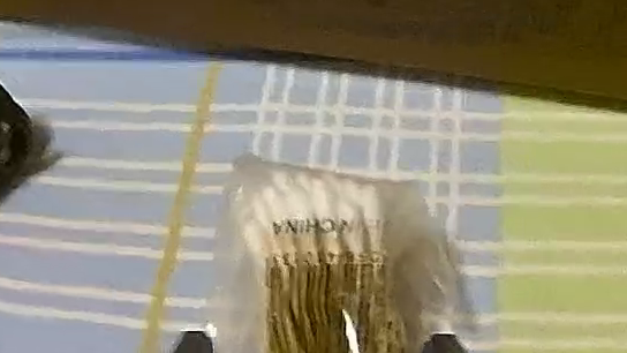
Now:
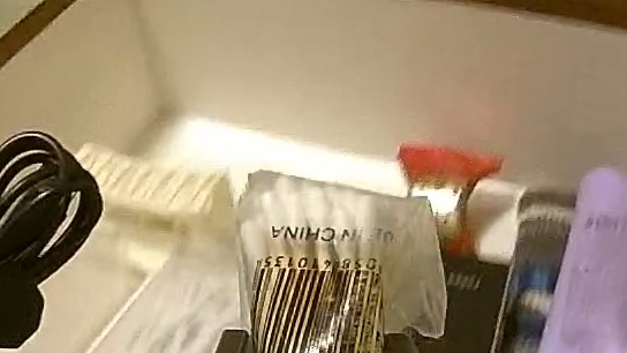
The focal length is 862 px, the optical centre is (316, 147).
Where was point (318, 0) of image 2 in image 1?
out of view
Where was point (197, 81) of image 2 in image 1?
out of view
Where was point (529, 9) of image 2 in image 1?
out of view
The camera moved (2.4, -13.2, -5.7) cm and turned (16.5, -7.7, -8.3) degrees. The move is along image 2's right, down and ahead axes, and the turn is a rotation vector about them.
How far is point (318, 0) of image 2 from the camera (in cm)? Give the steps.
Match in image 1: out of view, so can't triangulate
Estimated depth: about 40.6 cm
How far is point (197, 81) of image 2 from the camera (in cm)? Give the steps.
Match in image 1: out of view, so can't triangulate
Estimated depth: about 48.0 cm
